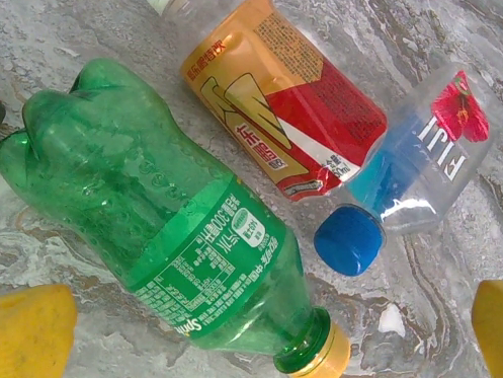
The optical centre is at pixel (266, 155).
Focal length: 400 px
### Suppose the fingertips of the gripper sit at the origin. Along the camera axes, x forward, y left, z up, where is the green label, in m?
(0.044, 0.016, -0.002)

